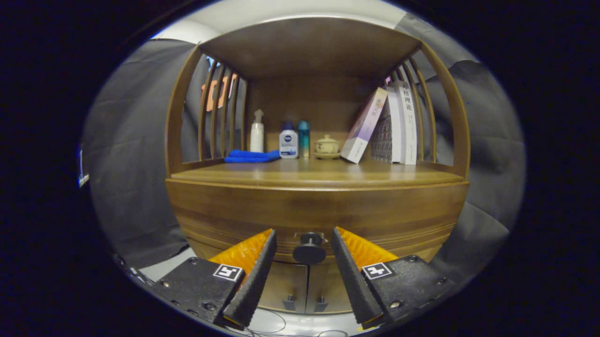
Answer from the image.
Which of the spot at pixel (388, 134) and the spot at pixel (384, 226) is at the greater distance from the camera? spot at pixel (388, 134)
Checking: how far is the spot at pixel (317, 94) from the spot at pixel (284, 205)? In centimeters, please. Round it. Just the number. 48
I'm wondering how far the spot at pixel (388, 134) is from the spot at pixel (384, 226). In centimeters, please. Round it. Just the number. 29
How far does the spot at pixel (272, 168) lie from the point of view of this shot? In centimeters, please. Round it. Just the number. 27
